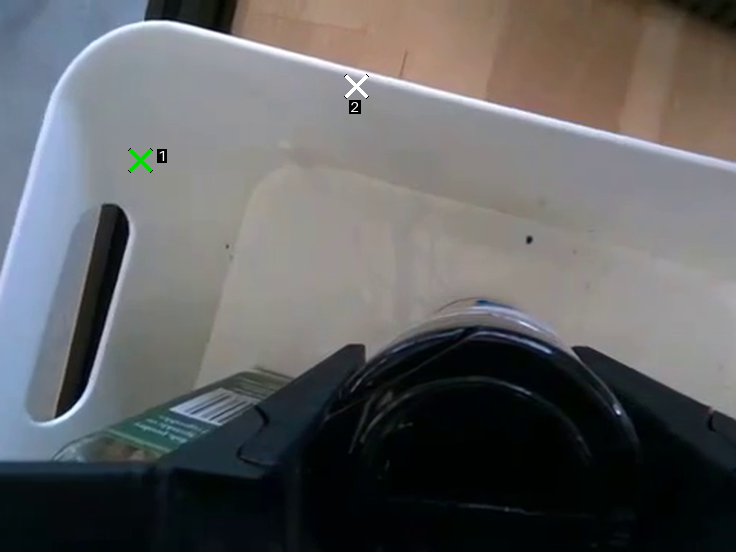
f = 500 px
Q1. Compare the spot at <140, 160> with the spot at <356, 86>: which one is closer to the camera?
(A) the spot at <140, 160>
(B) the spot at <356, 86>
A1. (B) the spot at <356, 86>

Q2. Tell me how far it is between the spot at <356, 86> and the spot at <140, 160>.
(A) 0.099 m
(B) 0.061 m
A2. (B) 0.061 m

